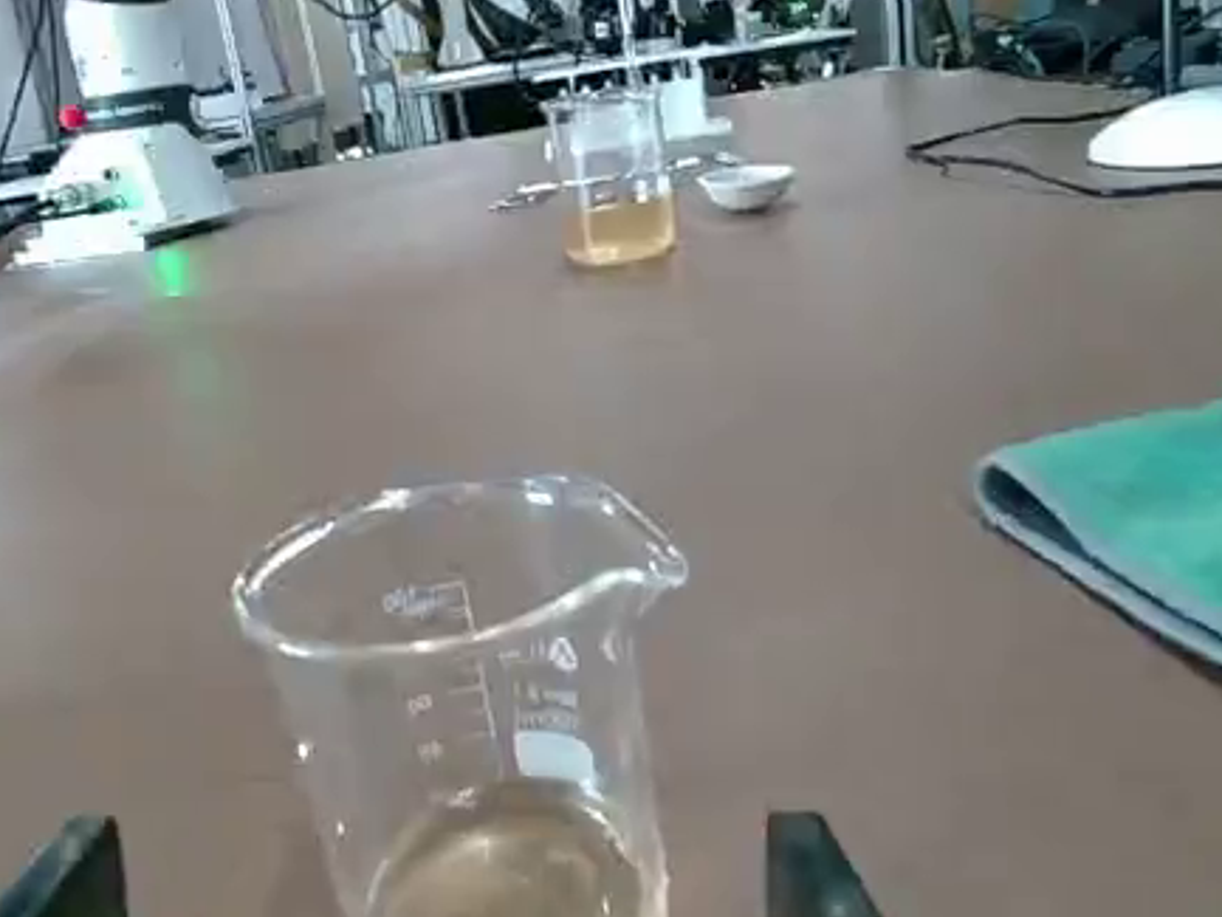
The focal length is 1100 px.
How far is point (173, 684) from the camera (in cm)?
27.8
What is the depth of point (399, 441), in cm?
42.9
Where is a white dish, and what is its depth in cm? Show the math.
Position in the image: (757, 184)
Edge pixels: (708, 193), (792, 182)
Size in pixels = sqrt((792 - 708)^2 + (193 - 182)^2) = 85 px
Actual size ≈ 5.7 cm
Depth = focal length * actual size / size in pixels = 1100 * 5.7 / 85 = 73.8 cm
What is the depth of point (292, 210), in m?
1.242
